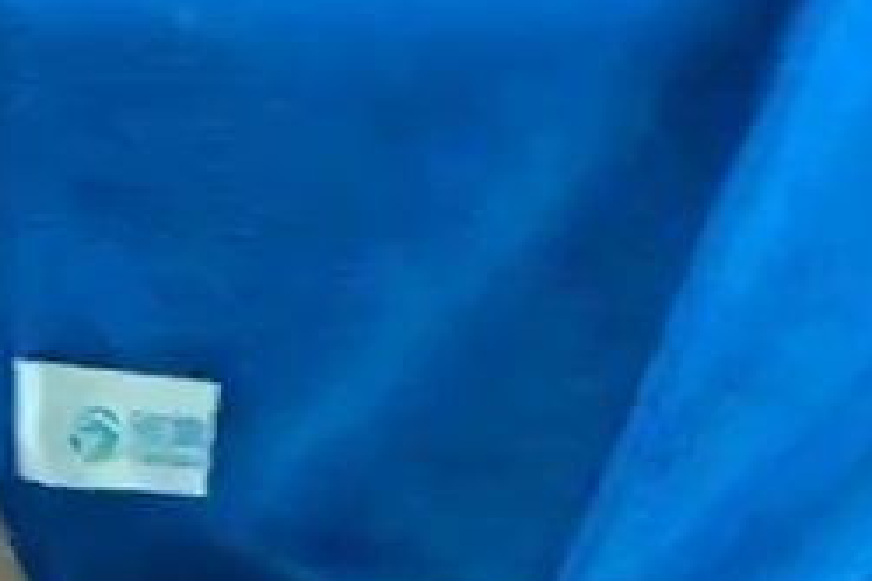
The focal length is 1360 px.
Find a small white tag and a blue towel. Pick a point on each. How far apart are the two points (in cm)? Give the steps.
Small white tag: at (120, 428), depth ≈ 23.8 cm
Blue towel: at (765, 148), depth ≈ 22.9 cm
Difference across the image ≈ 12.1 cm
Depth difference = 23.8 − 22.9 = 0.9 cm
Total distance = √(difference across the image² + depth difference²) = √(12.1² + 0.9²) = 12.1 cm
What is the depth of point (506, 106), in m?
0.23
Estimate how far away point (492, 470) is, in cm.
25.8
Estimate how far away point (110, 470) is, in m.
0.24
